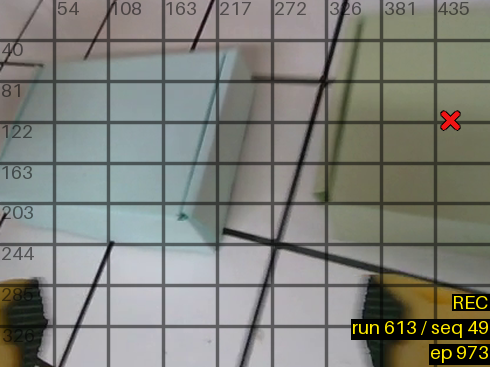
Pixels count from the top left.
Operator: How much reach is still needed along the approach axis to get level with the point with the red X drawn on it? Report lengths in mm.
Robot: 105 mm
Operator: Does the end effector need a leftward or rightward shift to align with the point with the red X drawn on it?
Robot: Right
